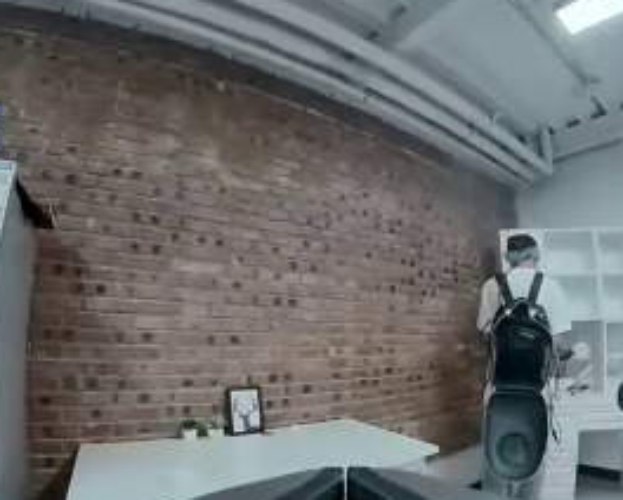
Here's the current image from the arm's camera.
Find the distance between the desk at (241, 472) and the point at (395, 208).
That's roughly 1.71 meters.
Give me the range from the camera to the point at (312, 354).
I'd estimate 1.68 meters.
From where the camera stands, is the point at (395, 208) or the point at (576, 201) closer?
The point at (395, 208) is closest.
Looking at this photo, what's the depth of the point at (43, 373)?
I'd say 1.08 meters.
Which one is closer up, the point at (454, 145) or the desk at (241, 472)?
The desk at (241, 472) is nearer.
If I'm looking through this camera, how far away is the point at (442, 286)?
Maybe 2.30 meters.
